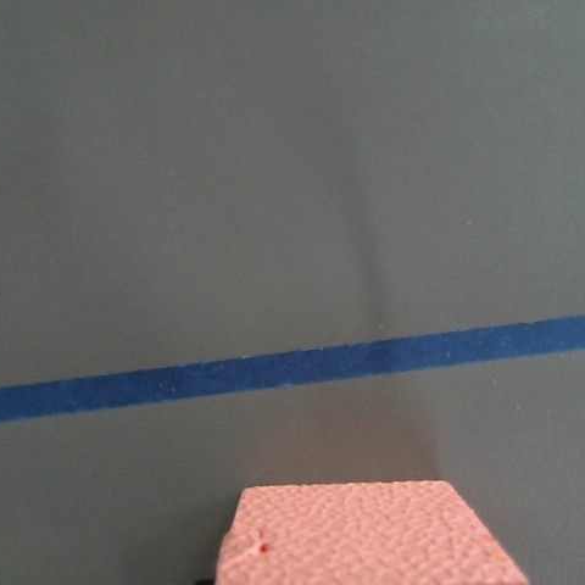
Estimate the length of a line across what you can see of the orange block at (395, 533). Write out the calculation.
True size ≈ 5.9 cm
Opposite edges: (228, 533), (489, 533)
Apparent size = 489 - 228 = 261 px
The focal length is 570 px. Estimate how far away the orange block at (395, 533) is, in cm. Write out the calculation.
Depth = focal length × true size / apparent size = 570 × 5.9 / 261 = 12.9 cm
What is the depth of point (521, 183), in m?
0.17
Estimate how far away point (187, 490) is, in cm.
16.2
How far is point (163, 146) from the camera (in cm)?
16.3
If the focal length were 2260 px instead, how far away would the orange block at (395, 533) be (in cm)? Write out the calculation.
Depth = focal length × true size / apparent size = 2260 × 5.9 / 261 = 51.1 cm
